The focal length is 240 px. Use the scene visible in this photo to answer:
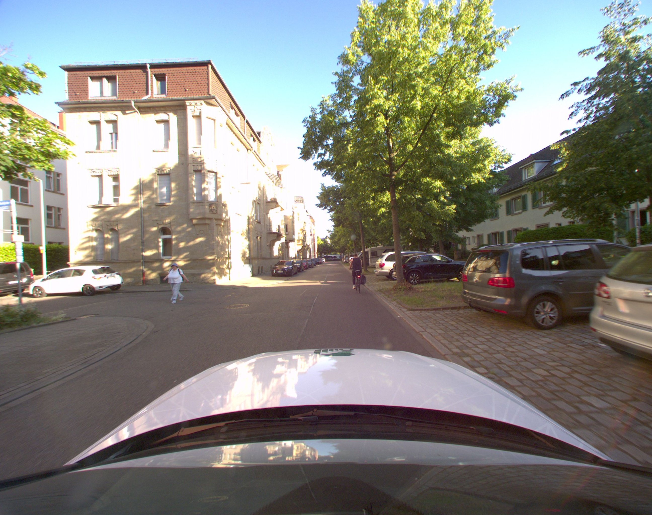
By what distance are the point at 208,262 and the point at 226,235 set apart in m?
2.65

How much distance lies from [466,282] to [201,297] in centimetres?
1046

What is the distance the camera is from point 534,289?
14.9 ft

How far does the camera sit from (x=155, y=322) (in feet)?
21.9

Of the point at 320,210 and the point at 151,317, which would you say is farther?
the point at 320,210

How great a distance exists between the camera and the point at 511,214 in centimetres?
2214

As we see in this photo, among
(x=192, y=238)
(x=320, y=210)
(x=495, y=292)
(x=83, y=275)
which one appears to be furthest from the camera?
(x=320, y=210)

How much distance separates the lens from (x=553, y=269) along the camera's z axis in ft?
15.3

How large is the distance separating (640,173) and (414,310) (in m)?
7.23

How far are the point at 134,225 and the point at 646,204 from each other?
23.2m

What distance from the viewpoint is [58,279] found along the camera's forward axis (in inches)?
500

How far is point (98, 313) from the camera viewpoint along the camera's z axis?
8568mm

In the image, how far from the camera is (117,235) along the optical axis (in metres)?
16.1

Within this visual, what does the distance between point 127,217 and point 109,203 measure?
168 cm

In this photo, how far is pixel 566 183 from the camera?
7.39 meters

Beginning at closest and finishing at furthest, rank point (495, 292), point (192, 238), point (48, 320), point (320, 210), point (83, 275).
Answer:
point (495, 292) → point (48, 320) → point (83, 275) → point (192, 238) → point (320, 210)

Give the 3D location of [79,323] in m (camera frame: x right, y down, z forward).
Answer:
(-6.98, 1.86, 6.78)

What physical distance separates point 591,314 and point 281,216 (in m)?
35.6

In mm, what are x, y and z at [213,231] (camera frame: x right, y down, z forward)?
(-7679, -1596, 16040)

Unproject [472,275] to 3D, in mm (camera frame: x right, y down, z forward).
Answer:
(3183, 424, 5465)

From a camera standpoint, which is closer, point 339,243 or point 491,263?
point 491,263

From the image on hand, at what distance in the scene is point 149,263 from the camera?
1615cm

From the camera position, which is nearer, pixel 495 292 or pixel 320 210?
pixel 495 292
